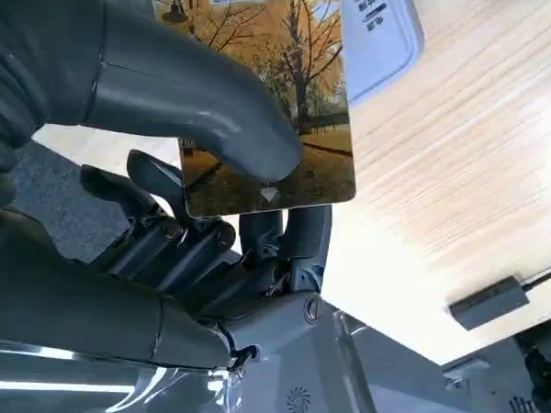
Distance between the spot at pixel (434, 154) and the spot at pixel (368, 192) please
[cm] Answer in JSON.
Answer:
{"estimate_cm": 4.7}
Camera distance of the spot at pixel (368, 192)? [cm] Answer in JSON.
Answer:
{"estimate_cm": 25.7}
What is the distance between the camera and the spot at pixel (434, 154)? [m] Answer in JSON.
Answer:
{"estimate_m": 0.244}
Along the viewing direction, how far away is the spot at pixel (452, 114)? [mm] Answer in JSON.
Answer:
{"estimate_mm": 222}
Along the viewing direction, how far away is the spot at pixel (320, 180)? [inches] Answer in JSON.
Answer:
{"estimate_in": 4.8}
